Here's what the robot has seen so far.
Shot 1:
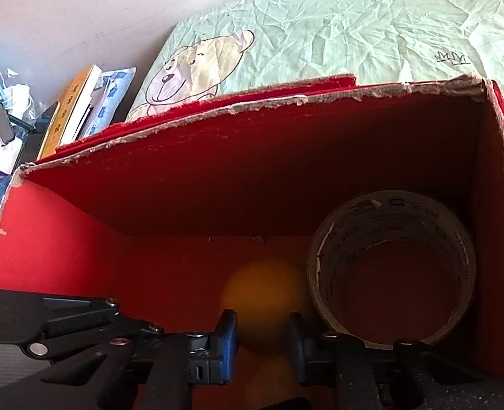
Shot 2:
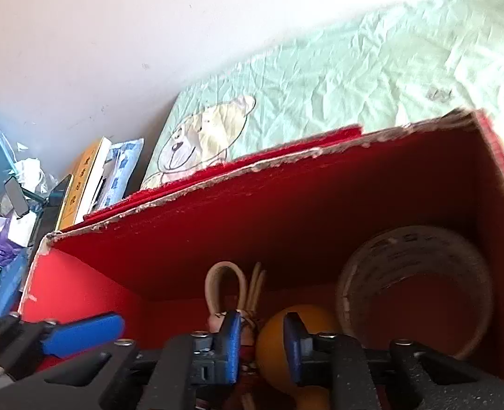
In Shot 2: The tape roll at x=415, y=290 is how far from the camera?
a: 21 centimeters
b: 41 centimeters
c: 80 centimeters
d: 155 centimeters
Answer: a
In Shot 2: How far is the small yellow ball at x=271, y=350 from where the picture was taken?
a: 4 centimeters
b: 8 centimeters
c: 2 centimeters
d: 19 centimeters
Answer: d
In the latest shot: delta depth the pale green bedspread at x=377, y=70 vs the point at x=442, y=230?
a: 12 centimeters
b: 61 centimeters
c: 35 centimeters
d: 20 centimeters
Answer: d
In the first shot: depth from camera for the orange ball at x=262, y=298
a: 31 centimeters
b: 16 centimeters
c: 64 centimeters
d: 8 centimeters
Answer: b
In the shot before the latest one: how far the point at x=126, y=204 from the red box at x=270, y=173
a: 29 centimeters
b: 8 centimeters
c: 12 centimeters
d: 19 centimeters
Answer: c
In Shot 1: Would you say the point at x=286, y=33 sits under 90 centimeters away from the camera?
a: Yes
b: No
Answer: a
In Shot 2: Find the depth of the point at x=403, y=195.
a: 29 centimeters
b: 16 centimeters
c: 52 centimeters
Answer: b
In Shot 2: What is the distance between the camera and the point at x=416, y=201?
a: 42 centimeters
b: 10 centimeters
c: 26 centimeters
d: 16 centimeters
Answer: d
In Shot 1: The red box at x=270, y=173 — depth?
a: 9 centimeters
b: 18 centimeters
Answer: b
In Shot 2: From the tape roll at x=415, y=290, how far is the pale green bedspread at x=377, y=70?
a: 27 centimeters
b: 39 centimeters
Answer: a
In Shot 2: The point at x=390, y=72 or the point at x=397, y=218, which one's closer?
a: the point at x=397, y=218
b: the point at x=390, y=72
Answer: a
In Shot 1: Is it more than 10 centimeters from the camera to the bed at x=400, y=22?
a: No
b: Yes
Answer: b
